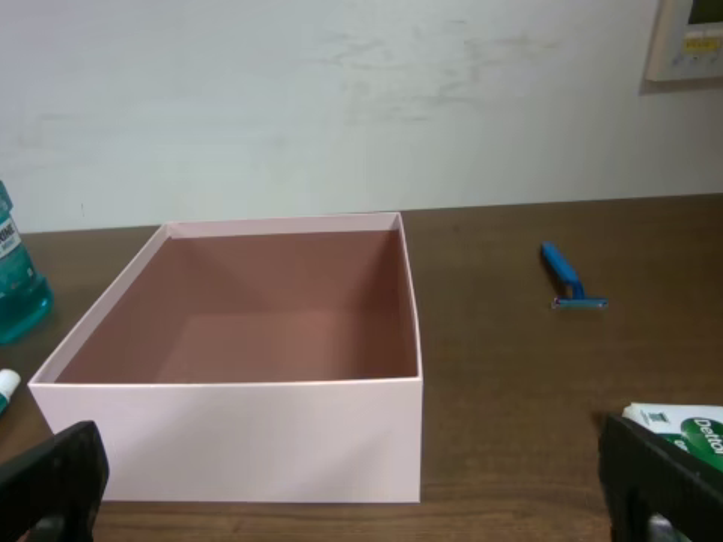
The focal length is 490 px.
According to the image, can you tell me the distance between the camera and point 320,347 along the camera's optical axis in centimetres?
39.4

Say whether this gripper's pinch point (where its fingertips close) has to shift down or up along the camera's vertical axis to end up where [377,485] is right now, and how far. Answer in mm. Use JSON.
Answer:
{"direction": "down", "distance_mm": 80}

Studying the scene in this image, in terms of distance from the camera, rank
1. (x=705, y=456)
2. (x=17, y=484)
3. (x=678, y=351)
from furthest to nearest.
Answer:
(x=678, y=351), (x=705, y=456), (x=17, y=484)

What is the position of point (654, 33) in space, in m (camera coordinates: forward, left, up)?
(0.532, -0.313, 0.254)

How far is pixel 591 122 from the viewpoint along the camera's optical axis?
1.905ft

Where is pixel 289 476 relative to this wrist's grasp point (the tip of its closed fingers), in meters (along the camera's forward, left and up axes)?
(0.164, 0.034, -0.075)

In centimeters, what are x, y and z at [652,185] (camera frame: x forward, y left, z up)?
(62.3, -36.3, 10.6)

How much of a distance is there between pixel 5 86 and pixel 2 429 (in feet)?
1.375

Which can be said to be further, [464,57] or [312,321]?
[464,57]

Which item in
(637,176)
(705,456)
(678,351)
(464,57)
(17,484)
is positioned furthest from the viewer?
(637,176)

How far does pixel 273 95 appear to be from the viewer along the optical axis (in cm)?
55.5

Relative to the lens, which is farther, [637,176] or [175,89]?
[637,176]

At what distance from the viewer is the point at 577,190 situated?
62.4cm

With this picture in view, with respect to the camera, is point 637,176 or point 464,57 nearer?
point 464,57

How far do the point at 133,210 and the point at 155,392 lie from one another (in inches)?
18.24

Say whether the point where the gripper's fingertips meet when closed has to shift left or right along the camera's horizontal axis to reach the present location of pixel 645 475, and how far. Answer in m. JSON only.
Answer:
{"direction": "right", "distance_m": 0.051}

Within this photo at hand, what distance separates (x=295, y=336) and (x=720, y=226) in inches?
18.84

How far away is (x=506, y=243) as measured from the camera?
1.755 ft

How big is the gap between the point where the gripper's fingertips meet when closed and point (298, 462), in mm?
173

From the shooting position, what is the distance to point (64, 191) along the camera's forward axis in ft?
1.993

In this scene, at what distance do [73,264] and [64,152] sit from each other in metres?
0.147

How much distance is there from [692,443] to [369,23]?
1.537 ft

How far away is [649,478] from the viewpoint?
81 mm

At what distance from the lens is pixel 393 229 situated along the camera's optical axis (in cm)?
38.6

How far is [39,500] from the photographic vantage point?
7.4 centimetres

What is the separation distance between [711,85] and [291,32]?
1.555 ft

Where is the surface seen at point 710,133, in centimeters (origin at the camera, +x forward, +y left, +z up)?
(59.1, -41.1, 16.3)
